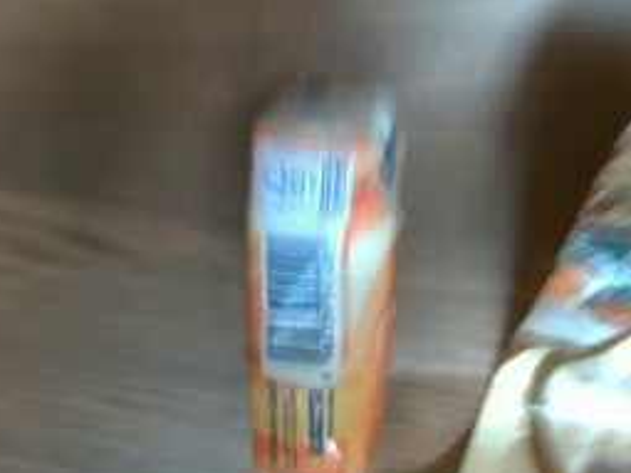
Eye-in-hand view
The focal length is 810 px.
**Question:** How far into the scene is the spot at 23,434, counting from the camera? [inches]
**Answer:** 9.2

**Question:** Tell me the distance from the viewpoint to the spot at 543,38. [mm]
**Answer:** 186

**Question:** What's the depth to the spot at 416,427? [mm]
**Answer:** 223

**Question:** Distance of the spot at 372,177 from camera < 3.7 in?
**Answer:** No.

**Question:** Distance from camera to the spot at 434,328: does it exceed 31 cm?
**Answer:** No.

